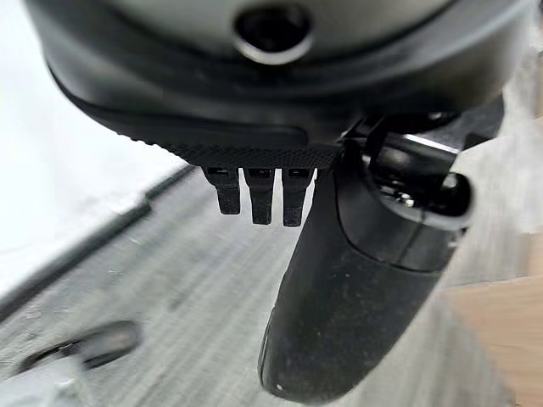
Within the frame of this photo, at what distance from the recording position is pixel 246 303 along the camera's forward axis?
61.1cm

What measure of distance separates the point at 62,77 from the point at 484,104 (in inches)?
3.38

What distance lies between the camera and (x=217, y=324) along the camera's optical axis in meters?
0.568

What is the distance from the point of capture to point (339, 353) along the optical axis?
0.074 meters

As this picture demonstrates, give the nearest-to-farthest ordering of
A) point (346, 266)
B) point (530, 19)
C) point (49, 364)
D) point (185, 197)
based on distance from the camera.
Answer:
point (530, 19) → point (346, 266) → point (49, 364) → point (185, 197)

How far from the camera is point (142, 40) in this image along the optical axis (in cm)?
4.4

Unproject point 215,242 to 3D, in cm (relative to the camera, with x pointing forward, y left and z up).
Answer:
(63.0, 16.9, -7.2)

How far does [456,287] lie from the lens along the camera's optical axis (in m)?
0.785

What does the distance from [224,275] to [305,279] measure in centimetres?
57.3

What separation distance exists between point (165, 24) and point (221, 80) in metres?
0.012

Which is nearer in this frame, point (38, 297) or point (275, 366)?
point (275, 366)

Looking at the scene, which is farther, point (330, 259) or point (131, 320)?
point (131, 320)

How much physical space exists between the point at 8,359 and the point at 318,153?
618mm

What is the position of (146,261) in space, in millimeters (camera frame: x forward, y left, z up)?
(554, 297, -105)

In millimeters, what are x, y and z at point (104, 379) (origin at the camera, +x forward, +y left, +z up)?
(455, 320, -297)

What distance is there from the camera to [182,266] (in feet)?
1.902

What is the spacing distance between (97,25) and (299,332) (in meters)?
0.085

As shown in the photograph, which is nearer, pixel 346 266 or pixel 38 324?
pixel 346 266

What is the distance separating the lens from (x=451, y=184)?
6.1 cm

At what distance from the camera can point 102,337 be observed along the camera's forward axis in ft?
1.552

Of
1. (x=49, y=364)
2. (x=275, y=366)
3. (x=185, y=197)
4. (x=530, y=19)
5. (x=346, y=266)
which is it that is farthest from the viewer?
(x=185, y=197)

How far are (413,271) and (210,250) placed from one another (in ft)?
1.975

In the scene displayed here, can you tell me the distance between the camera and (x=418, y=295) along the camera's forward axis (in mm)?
63
